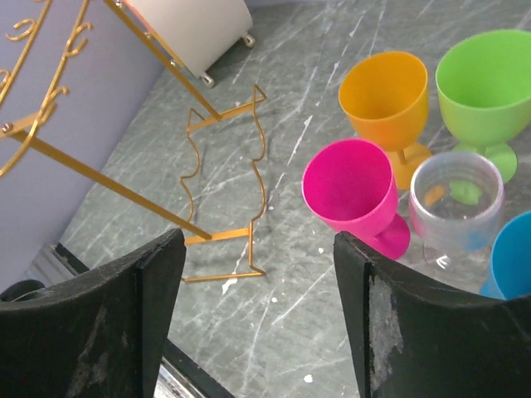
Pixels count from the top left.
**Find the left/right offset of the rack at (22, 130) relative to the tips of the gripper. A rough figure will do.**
197 mm left

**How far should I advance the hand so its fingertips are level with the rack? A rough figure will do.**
122 mm

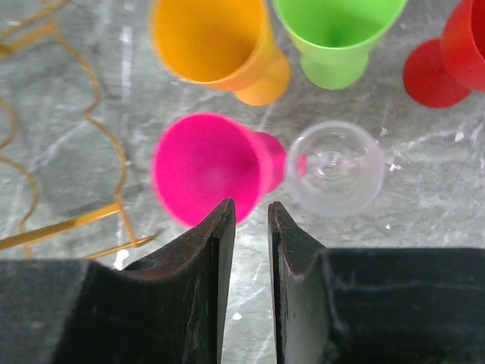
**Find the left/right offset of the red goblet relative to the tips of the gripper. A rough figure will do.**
133 mm right

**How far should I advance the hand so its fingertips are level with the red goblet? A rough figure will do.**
95 mm

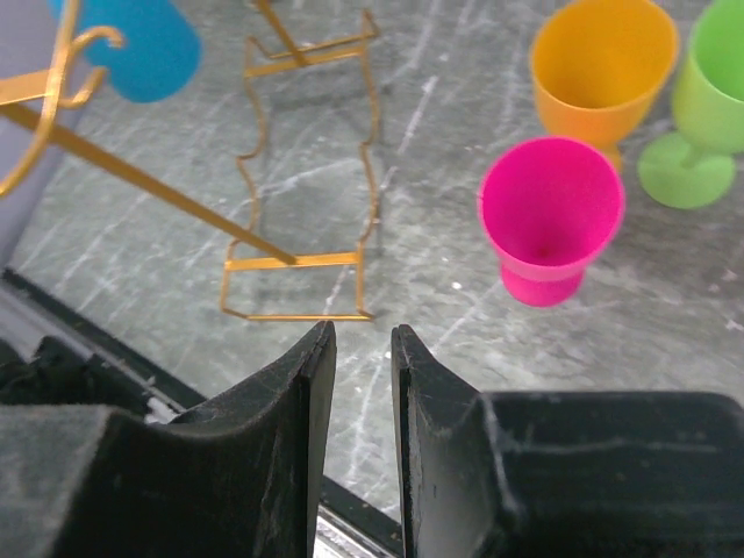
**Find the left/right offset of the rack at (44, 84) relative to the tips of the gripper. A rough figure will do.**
135 mm left

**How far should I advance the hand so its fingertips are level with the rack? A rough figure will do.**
96 mm

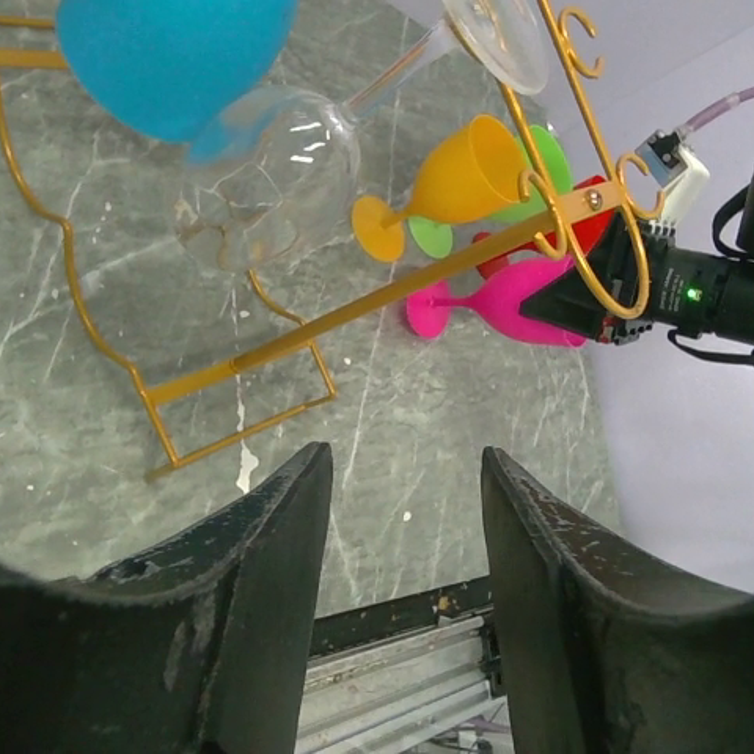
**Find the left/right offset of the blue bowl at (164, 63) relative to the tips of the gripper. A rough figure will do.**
106 mm left

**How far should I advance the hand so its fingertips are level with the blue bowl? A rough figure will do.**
179 mm

